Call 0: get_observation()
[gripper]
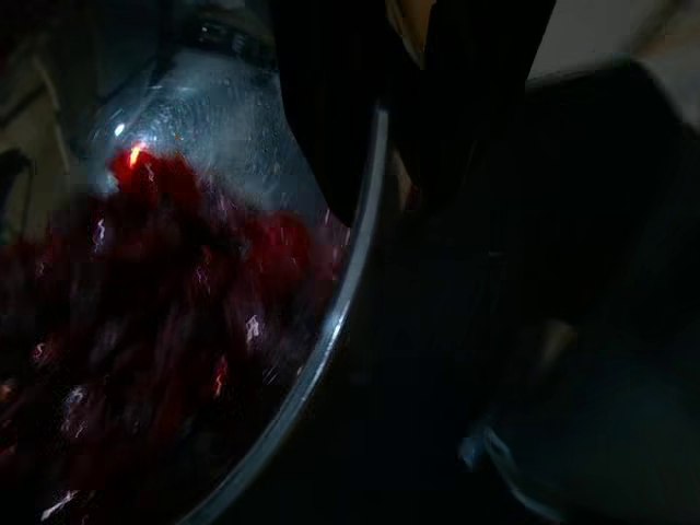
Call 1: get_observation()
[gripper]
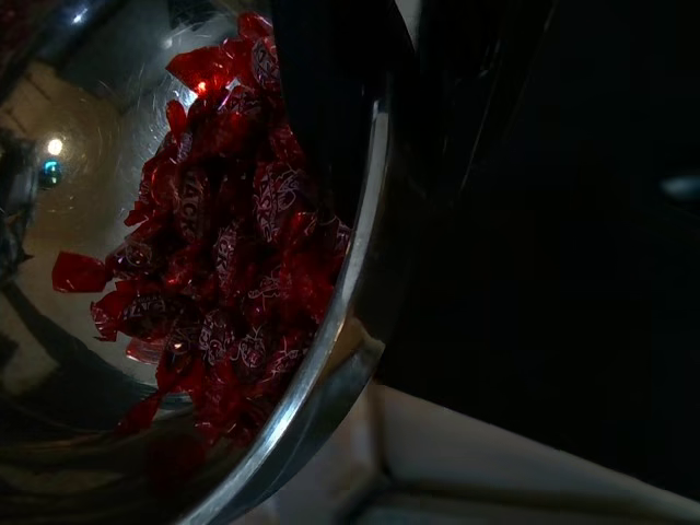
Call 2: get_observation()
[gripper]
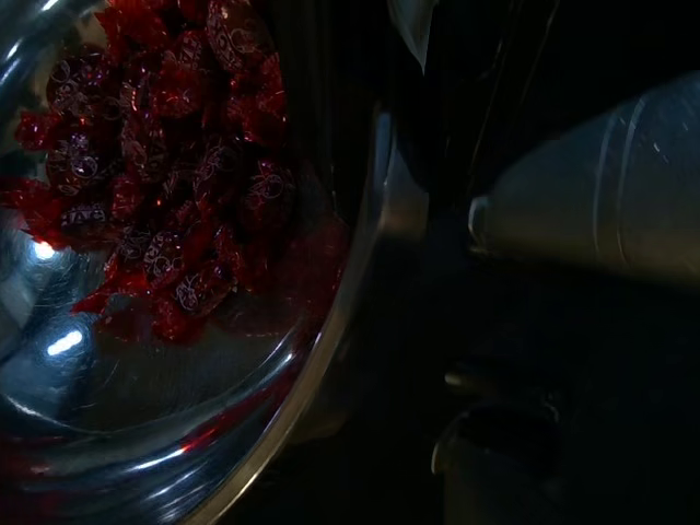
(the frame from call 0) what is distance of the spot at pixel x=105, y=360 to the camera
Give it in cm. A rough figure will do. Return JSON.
{"estimate_cm": 15}
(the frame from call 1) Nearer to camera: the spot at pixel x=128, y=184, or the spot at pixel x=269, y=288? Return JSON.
{"estimate": "spot at pixel x=269, y=288"}
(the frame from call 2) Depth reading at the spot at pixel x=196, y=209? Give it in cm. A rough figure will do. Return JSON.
{"estimate_cm": 14}
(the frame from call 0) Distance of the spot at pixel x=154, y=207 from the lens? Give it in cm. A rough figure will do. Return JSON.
{"estimate_cm": 17}
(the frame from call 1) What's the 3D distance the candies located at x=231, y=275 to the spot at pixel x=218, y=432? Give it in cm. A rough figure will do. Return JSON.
{"estimate_cm": 4}
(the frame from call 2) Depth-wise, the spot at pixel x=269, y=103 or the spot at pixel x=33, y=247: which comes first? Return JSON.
{"estimate": "spot at pixel x=269, y=103"}
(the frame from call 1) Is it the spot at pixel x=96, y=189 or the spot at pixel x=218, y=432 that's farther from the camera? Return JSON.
{"estimate": "spot at pixel x=96, y=189"}
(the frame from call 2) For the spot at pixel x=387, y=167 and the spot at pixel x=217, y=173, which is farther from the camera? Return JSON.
{"estimate": "spot at pixel x=217, y=173"}
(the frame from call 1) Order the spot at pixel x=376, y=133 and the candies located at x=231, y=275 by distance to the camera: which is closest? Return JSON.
{"estimate": "spot at pixel x=376, y=133"}
